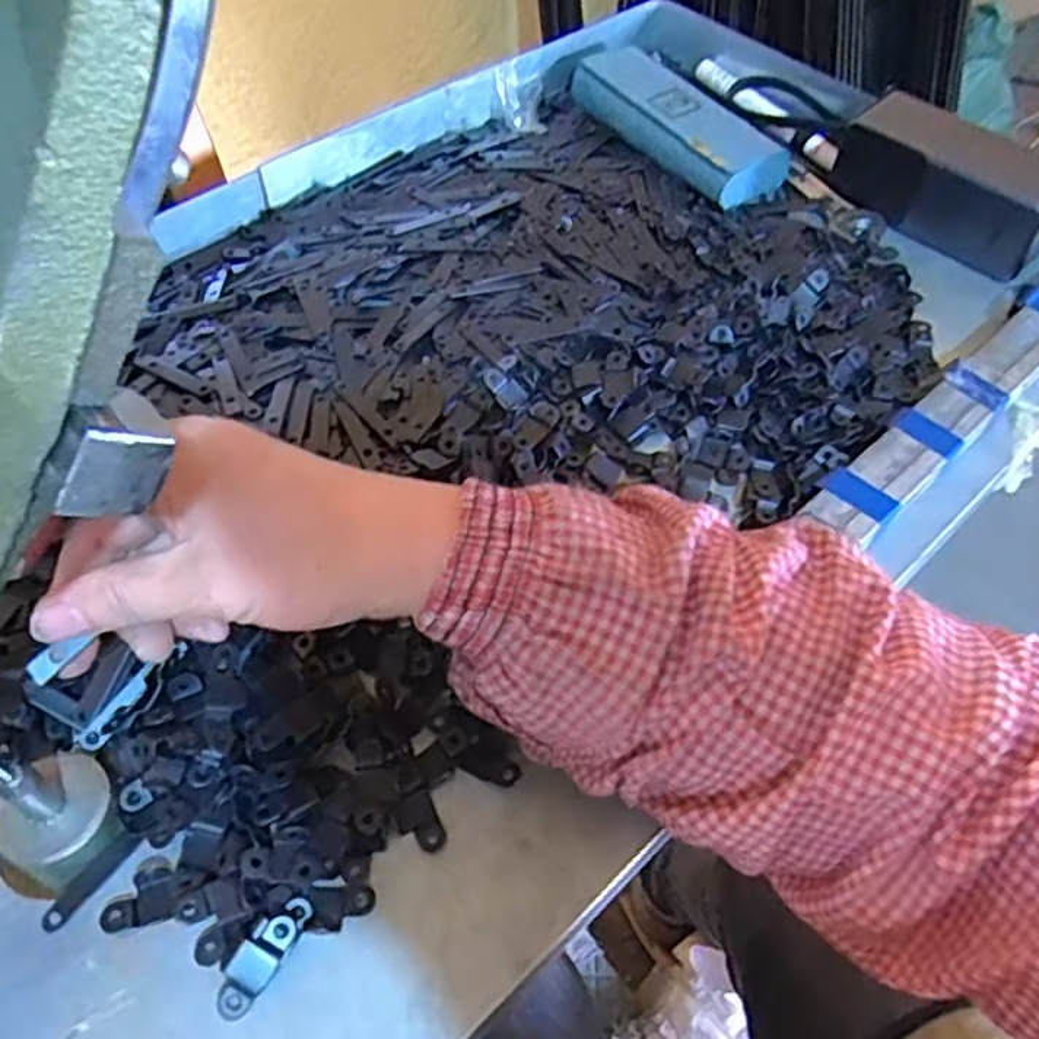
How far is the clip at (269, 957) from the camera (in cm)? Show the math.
Edge pixels: (302, 896), (219, 1014)
Real size: about 4.8 cm
Apparent size = sqrt((302 - 219)^2 + (1014 - 896)^2) = 144 px
Focal length: about 860 px
Depth = focal length * real size / apparent size = 860 * 4.8 / 144 = 28.7 cm
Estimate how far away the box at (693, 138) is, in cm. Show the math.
Edge pixels: (582, 58), (774, 193)
Real size: about 15.6 cm
Apparent size = sqrt((774 - 582)^2 + (193 - 58)^2) = 235 px
Depth = focal length * real size / apparent size = 860 * 15.6 / 235 = 57.1 cm
